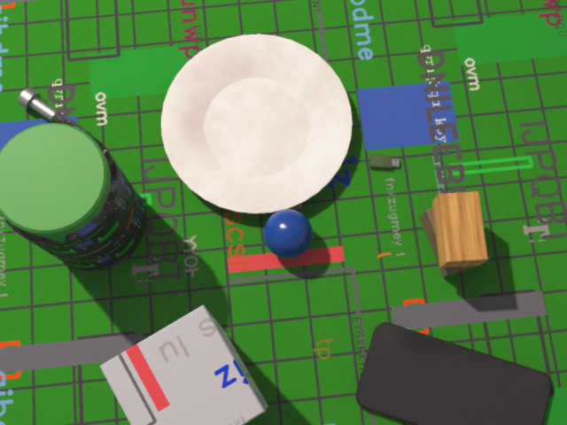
Q1. Okay, how far behind the jar at (69, 197) does the bolt at (43, 108) sit?
A1. 154mm.

Q2. distance from camera to the spot at (375, 167)?
A2. 662mm.

Q3. Work out how far the plate at (256, 123) is from the camera's viewpoint.
A3. 672mm.

Q4. Find out if the block at (459, 229) is farther than 800mm from the camera
Return a boolean.
A4. False

